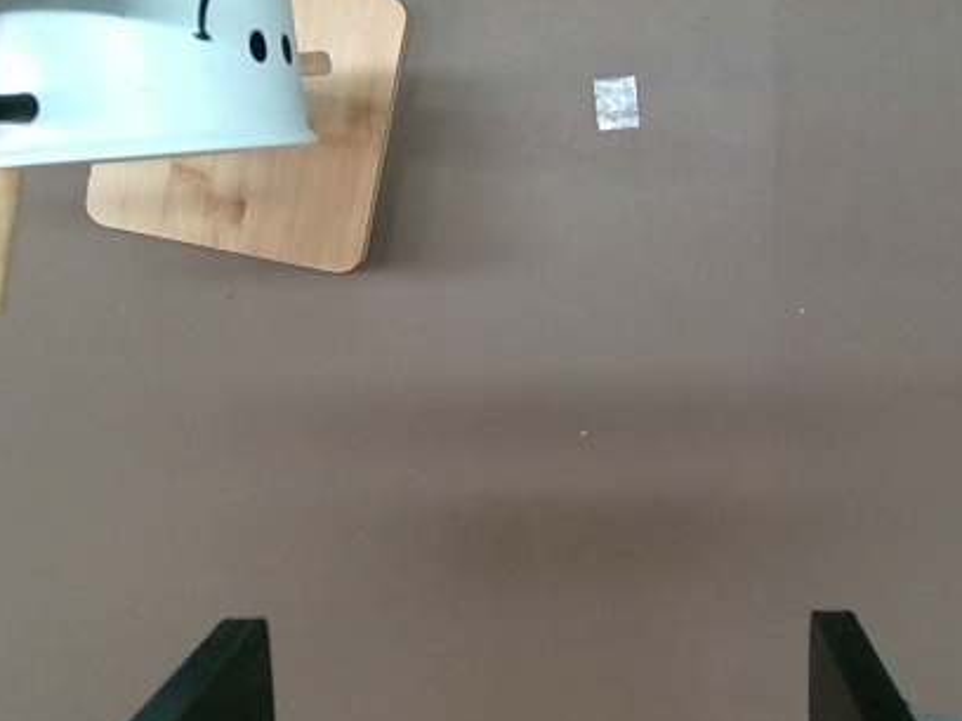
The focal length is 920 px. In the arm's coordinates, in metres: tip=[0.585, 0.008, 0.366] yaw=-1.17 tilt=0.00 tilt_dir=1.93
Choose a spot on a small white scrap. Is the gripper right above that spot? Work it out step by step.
Small white scrap: at (614, 90)
Going straight down, the gripper lands at: (590, 341)
Offset right in the image ~ 0.017 m
Offset up in the image ~ 0.145 m
Image right, in the arm's axes = (cos(yaw), sin(yaw)) = (cos(-1.17), sin(-1.17)) = (0.390, -0.921)
Image up, in the arm's axes = (-sin(yaw), cos(yaw)) = (0.921, 0.390)
Move = offset right * image right + offset up * image up = 0.017 * (0.390, -0.921) + 0.145 * (0.921, 0.390) = (0.140, 0.041) m
Goal = tip + move = (0.585, 0.008) + (0.140, 0.041) = (0.725, 0.049) m
Distance to move = sqrt(0.140**2 + 0.041**2) = 0.146 m
Lined up (within 0.02 m)? 0.146 >= 0.02, so no
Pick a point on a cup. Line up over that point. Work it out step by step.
Cup: at (137, 43)
Going straight down, the gripper lands at: (590, 341)
Offset right in the image ~ -0.112 m
Offset up in the image ~ 0.123 m
Image right, in the arm's axes = (cos(yaw), sin(yaw)) = (cos(-1.17), sin(-1.17)) = (0.390, -0.921)
Image up, in the arm's axes = (-sin(yaw), cos(yaw)) = (0.921, 0.390)
Move = offset right * image right + offset up * image up = -0.112 * (0.390, -0.921) + 0.123 * (0.921, 0.390) = (0.070, 0.151) m
Goal = tip + move = (0.585, 0.008) + (0.070, 0.151) = (0.655, 0.159) m
Distance to move = sqrt(0.070**2 + 0.151**2) = 0.166 m
Lined up already (within 0.02 m)? 0.166 >= 0.02, so no
